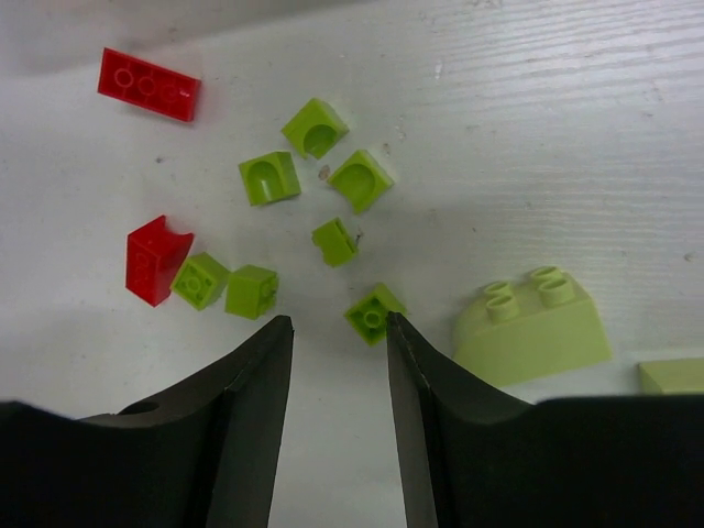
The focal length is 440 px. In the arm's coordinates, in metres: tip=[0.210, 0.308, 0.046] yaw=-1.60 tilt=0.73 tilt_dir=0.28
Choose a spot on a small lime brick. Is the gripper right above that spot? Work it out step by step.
Small lime brick: at (316, 129)
Going straight down, the gripper lands at: (348, 313)
Offset right in the picture ≈ -0.008 m
Offset up in the picture ≈ 0.065 m
Picture right, in the arm's axes = (cos(yaw), sin(yaw)) = (cos(-1.60), sin(-1.60)) = (-0.029, -1.000)
Picture up, in the arm's axes = (-sin(yaw), cos(yaw)) = (1.000, -0.029)
Move = offset right × picture right + offset up × picture up = -0.008 × (-0.029, -1.000) + 0.065 × (1.000, -0.029) = (0.065, 0.006) m
New position = tip + move = (0.210, 0.308) + (0.065, 0.006) = (0.275, 0.314) m
Distance to move = √(0.065² + 0.006²) = 0.065 m
Lined up (within 0.02 m)? 0.065 ≥ 0.02, so no
